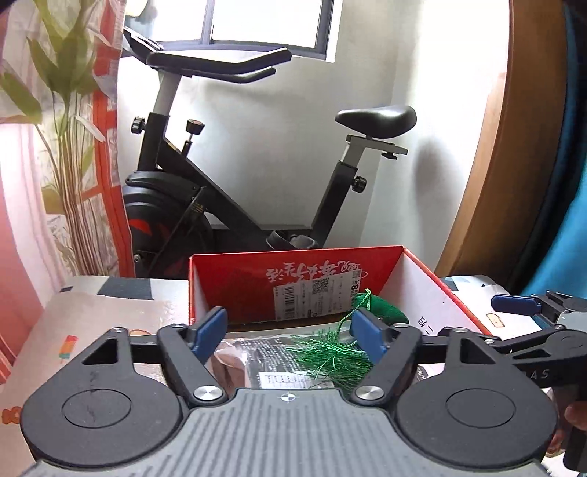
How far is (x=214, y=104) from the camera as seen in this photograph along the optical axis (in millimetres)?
912

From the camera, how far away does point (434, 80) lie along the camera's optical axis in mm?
679

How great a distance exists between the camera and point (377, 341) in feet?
0.332

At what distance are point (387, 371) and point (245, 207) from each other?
110.2 cm

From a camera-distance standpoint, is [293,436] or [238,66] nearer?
[293,436]

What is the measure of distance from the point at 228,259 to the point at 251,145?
0.802 metres

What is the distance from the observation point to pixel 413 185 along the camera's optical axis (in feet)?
2.809

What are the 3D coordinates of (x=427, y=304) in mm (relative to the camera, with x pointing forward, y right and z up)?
(338, 192, -79)

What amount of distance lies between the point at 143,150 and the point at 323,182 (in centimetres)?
70.8

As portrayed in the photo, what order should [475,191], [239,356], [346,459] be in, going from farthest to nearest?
1. [475,191]
2. [239,356]
3. [346,459]

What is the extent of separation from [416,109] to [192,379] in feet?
3.354

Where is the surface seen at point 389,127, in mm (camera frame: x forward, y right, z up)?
(685, 284, 336)

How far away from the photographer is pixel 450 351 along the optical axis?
0.072 meters

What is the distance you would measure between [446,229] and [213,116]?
0.894 m

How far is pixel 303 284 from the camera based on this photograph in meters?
0.370

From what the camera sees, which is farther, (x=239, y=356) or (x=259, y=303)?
(x=259, y=303)

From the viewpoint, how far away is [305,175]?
1092mm

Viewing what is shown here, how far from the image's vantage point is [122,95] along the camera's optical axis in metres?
0.789

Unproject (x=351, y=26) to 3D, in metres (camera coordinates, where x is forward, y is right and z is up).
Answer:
(0.798, 0.247, 0.868)

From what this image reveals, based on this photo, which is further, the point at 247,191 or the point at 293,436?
the point at 247,191

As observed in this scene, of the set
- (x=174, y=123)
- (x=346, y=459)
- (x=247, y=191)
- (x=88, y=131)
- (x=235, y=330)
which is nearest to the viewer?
(x=346, y=459)

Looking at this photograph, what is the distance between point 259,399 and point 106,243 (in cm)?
65.7

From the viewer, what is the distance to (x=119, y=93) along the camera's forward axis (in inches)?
30.73
